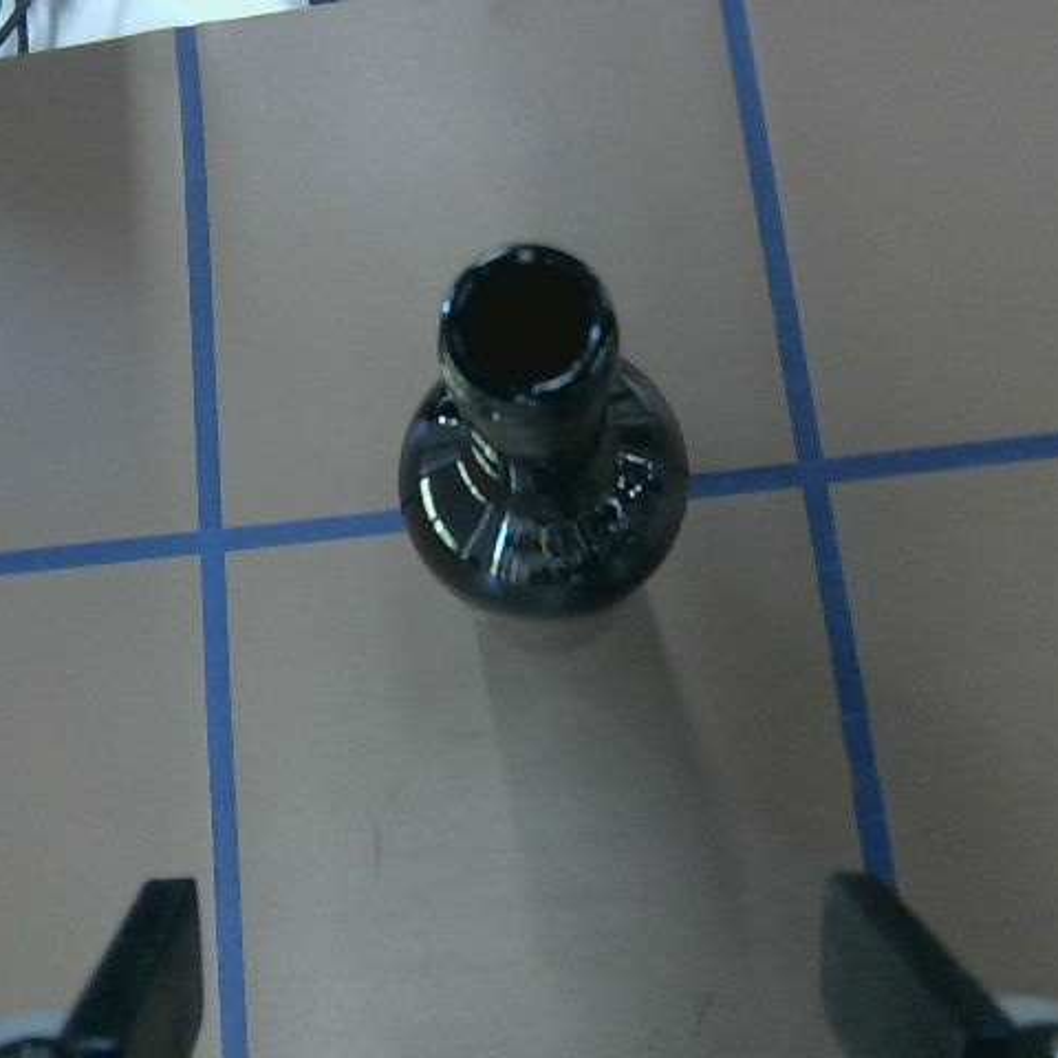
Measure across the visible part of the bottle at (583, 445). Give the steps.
Actual span: about 6.8 cm
Opposite edges: (424, 401), (687, 475)
Span in the image = sqrt((687 - 424)^2 + (475 - 401)^2) = 273 px
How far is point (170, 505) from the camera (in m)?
0.421
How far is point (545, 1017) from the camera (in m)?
0.367
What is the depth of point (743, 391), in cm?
40.4
